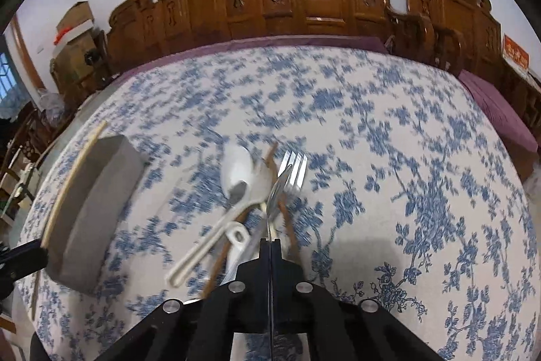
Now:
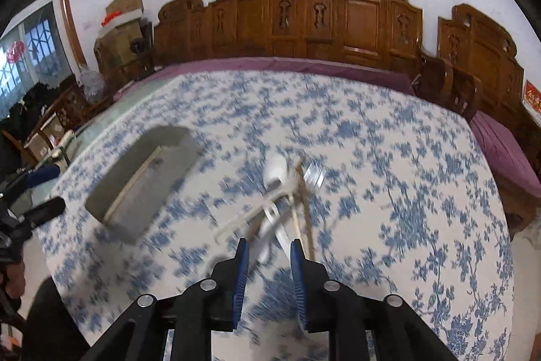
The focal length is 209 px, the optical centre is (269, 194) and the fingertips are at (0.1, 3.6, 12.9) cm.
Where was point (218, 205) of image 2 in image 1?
[170, 232]
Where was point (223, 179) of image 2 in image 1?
[173, 193]
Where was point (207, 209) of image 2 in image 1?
[158, 239]
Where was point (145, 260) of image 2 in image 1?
[105, 313]
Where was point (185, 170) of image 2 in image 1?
[131, 189]
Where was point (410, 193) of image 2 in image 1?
[422, 171]
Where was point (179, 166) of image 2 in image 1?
[122, 185]
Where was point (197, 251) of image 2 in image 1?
[154, 299]
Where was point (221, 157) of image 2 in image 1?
[170, 164]
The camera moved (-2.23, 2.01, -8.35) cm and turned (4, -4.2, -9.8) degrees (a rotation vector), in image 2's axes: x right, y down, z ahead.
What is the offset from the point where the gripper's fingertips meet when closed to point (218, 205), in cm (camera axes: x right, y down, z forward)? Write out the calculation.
Same point in image 1: (170, 232)
Lens distortion: too large to triangulate
Estimated depth ≈ 27.9 cm
Right of the camera ≈ -7.0 cm
Down from the camera ≈ 1.6 cm
Offset = (right, down, depth) − fingertips = (-7.0, 1.6, 27.9) − (0.1, 3.6, 12.9) = (-7.1, -2.0, 15.0) cm
Between the fingers? no
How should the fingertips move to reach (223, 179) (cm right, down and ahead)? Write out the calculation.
Same point in image 1: (173, 193)
Lens distortion: too large to triangulate
Estimated depth ≈ 31.0 cm
Right of the camera = (x − centre x) × depth / focal length = (223 − 269) × 31.0 / 209 = -6.8 cm
Down from the camera = (y − centre y) × depth / focal length = (179 − 194) × 31.0 / 209 = -2.2 cm
Offset = (right, down, depth) − fingertips = (-6.8, -2.2, 31.0) − (0.1, 3.6, 12.9) = (-6.9, -5.8, 18.1) cm
Between the fingers? no
